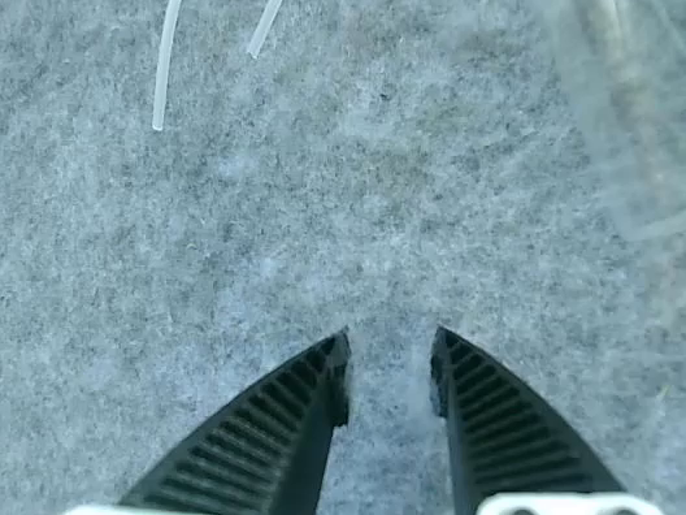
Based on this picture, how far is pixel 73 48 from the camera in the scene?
165 mm

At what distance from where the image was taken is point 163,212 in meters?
0.16

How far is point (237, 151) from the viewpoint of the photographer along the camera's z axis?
14.6 cm

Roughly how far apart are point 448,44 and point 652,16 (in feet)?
0.13

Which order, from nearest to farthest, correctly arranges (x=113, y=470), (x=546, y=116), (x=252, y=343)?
(x=546, y=116), (x=252, y=343), (x=113, y=470)

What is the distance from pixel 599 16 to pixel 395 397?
8.9 centimetres

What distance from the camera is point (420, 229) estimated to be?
0.13 metres

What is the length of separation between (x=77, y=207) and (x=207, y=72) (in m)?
0.06

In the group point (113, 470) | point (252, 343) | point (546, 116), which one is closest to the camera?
point (546, 116)

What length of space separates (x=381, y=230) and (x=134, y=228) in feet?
0.23

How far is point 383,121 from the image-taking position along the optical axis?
13.0 centimetres

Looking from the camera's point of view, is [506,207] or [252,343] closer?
[506,207]

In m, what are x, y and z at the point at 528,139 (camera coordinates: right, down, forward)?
(0.038, -0.024, 0.118)

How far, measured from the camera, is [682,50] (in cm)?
10.7

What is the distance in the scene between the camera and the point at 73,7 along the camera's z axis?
0.16 metres

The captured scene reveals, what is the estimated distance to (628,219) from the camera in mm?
112

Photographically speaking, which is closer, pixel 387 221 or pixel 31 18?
pixel 387 221

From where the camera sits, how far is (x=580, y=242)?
0.12 metres

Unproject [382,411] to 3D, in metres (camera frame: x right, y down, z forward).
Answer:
(0.009, 0.035, 0.135)

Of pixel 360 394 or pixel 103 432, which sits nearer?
pixel 360 394

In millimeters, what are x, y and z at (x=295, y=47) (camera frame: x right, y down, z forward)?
(-11, -49, 138)

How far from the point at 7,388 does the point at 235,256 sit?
0.09 meters

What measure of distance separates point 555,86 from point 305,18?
0.06 metres
